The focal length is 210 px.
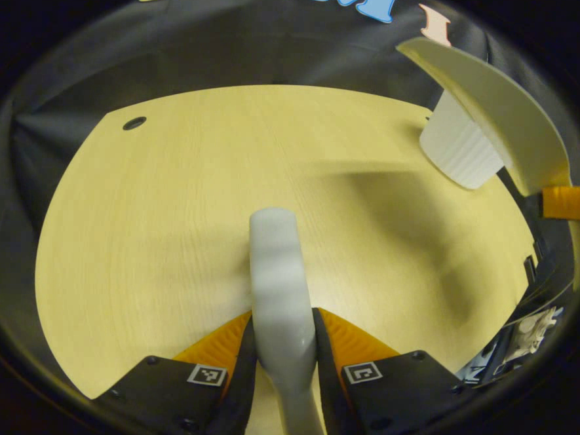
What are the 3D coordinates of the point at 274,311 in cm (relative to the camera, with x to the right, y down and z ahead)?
(-0.8, 5.7, 10.1)

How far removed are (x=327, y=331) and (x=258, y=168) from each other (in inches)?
8.77

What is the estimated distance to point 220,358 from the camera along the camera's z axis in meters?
0.07

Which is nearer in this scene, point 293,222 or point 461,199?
point 293,222

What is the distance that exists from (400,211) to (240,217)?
0.664ft

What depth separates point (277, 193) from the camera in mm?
238

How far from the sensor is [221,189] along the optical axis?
0.23 m

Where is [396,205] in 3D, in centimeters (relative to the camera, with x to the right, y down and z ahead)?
(14.4, -1.8, 25.3)

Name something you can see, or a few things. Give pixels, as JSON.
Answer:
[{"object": "raised dustpan", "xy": [492, 111]}]

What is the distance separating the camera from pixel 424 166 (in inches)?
12.38

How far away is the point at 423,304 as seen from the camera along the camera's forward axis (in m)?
0.18

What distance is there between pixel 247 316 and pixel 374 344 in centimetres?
8.2

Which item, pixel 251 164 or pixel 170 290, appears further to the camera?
pixel 251 164

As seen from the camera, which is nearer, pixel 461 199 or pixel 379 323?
pixel 379 323

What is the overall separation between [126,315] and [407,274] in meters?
0.31

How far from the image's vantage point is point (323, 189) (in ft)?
0.82

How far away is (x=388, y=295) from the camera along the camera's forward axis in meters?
0.19

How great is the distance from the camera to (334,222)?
226 millimetres
